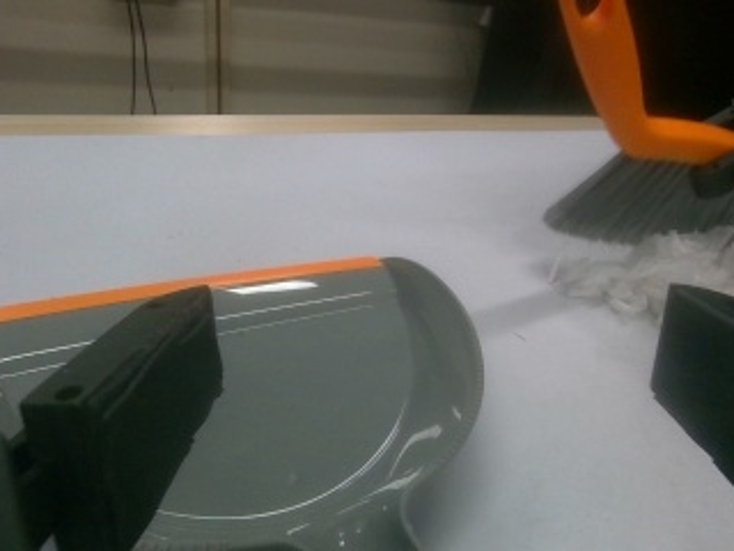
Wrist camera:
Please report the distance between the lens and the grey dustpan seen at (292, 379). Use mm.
Close to 203 mm.
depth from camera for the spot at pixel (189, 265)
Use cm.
25.6 cm.
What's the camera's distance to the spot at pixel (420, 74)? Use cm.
162.0 cm from the camera.
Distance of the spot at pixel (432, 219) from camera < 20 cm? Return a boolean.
false
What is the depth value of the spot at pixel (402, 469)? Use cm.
It's 17.8 cm away.
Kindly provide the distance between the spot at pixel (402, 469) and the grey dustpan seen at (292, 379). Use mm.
Around 57 mm, point to point.
